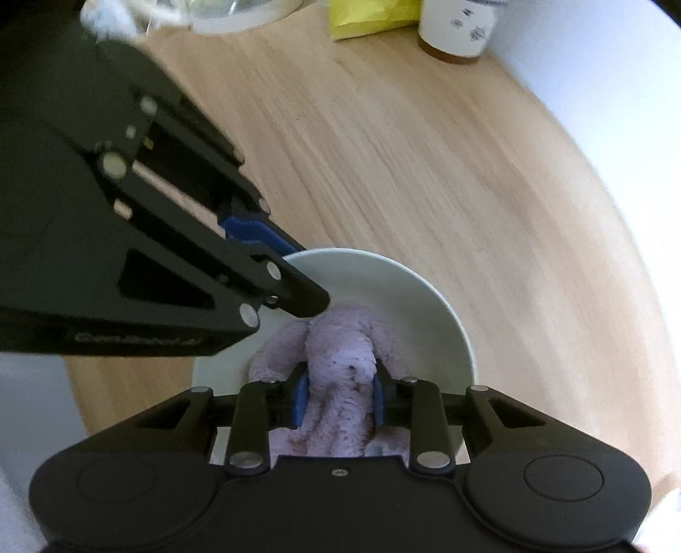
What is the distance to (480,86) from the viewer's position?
20.9 cm

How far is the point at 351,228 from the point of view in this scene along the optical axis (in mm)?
186

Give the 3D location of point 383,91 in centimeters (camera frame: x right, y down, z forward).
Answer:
(3.9, -15.5, 20.7)

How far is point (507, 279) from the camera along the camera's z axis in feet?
0.57

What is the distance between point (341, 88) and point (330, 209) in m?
0.11

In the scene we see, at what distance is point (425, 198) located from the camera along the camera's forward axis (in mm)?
187

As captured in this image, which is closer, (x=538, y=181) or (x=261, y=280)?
(x=261, y=280)

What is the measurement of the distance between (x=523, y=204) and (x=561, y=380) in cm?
12.2

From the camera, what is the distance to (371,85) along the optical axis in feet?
0.68

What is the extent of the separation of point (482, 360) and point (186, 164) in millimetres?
177

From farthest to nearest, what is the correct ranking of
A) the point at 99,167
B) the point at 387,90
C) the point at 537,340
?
the point at 387,90 → the point at 537,340 → the point at 99,167

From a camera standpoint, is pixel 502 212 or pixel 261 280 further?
pixel 502 212

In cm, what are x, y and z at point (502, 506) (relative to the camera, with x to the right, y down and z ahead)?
(2.8, 3.6, 3.8)

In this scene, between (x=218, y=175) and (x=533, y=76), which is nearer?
(x=218, y=175)

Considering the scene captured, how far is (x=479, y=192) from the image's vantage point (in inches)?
7.38

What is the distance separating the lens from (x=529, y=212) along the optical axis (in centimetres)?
18.4

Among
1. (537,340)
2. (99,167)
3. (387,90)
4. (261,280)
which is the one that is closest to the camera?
(99,167)

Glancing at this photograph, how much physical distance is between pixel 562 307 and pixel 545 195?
0.08 meters

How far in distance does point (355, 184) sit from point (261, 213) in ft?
0.30

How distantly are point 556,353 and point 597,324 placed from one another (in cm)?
4.7

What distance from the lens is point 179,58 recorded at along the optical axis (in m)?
0.23

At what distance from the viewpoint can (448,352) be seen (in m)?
0.14

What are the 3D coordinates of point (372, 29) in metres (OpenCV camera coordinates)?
(0.036, -0.244, 0.216)
